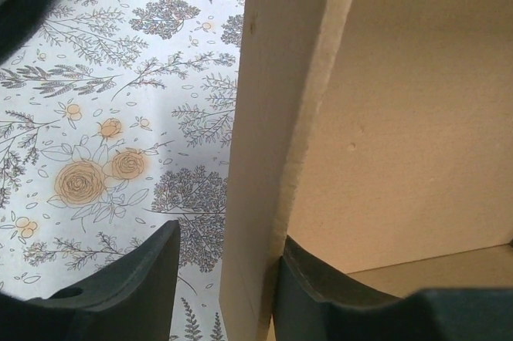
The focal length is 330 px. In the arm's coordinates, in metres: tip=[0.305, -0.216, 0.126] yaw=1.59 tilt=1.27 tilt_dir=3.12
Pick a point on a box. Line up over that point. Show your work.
Box: at (392, 162)
Where the gripper would land: (221, 235)
Gap right in the picture ≈ 0.094 m
Gap up in the picture ≈ 0.043 m
Picture right, in the arm's axes = (cos(yaw), sin(yaw)) = (cos(1.59), sin(1.59)) = (-0.019, 1.000)
Picture up, in the arm's axes = (-sin(yaw), cos(yaw)) = (-1.000, -0.019)
Move = gap right × picture right + gap up × picture up = 0.094 × (-0.019, 1.000) + 0.043 × (-1.000, -0.019) = (-0.045, 0.093) m
Target = tip + move = (0.305, -0.216) + (-0.045, 0.093) = (0.260, -0.123) m
Distance to move = √((-0.045)² + 0.093²) = 0.103 m
Lined up already (within 0.02 m)? 0.103 ≥ 0.02, so no
